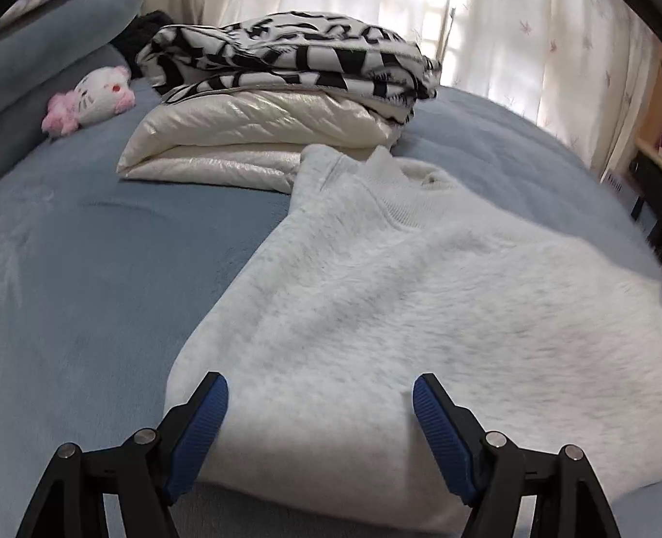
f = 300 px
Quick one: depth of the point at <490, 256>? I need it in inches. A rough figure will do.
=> 6 inches
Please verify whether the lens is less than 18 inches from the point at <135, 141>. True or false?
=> True
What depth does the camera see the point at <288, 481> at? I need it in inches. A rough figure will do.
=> 3 inches
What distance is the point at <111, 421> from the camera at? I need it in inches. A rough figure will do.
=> 4 inches
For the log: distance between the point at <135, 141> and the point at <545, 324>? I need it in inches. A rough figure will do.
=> 15 inches
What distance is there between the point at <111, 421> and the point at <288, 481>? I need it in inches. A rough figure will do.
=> 4 inches
